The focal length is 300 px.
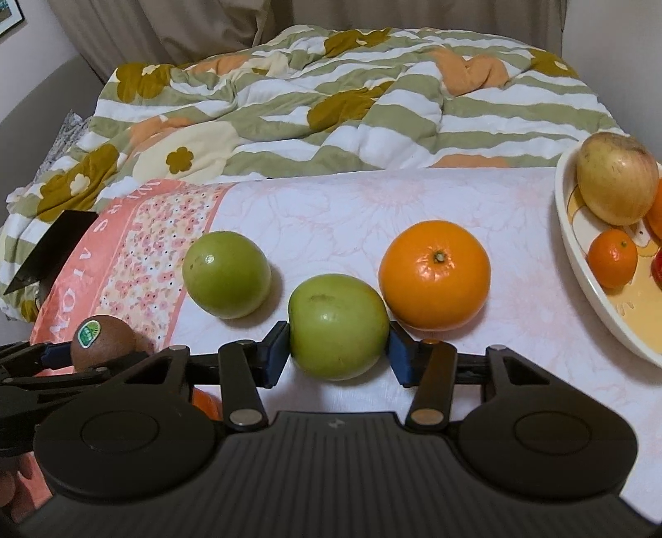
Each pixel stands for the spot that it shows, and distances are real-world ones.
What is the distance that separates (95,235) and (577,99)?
962 mm

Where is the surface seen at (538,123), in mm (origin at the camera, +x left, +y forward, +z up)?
(-427, 502, 275)

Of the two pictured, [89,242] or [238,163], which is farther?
[238,163]

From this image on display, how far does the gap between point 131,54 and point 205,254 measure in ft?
4.99

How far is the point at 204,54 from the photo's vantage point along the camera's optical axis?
1.01 m

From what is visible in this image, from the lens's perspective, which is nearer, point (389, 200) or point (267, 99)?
point (389, 200)

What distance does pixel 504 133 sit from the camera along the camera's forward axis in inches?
19.74

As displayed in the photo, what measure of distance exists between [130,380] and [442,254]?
131 millimetres

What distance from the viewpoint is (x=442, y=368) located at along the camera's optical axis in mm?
80

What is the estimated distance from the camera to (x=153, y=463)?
37 mm

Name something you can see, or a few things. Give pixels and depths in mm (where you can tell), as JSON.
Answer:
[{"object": "green apple", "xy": [337, 331], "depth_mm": 116}, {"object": "large orange", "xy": [435, 275], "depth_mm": 135}, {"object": "cream plate", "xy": [579, 253], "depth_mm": 132}, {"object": "small mandarin", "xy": [612, 259]}]

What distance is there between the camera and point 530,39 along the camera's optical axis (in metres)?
0.87

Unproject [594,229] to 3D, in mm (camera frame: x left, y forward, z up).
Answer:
(-191, 167, 19)

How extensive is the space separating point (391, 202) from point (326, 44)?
0.88m

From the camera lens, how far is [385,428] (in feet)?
0.18

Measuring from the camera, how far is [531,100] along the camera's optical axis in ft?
1.79

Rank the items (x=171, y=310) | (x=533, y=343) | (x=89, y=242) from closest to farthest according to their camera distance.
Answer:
(x=533, y=343)
(x=171, y=310)
(x=89, y=242)

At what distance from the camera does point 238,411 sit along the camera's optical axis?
60 millimetres
